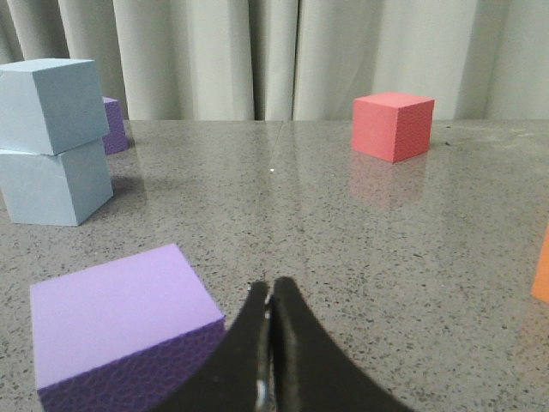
Query: Check whether the distance from the camera to the surface at (280, 263) exceeds 10cm.
Result: yes
Query: Estimate the distance between the camera and the surface at (272, 281).
Result: 27.0cm
Query: 20cm — is the surface at (29, 129) closer than that to the camera?
Result: no
Query: Need the closer of the surface at (415, 20) and the surface at (303, 196) to the camera.
Result: the surface at (303, 196)
Query: Using depth, how far is the surface at (280, 263) from the surface at (303, 196)?
Result: 11.0cm
Query: Quick one: depth of the surface at (513, 16)?
Result: 56.8cm
Query: Taking depth into account, what's the distance between the surface at (415, 20) and the surface at (513, 16)?
Result: 12.9cm
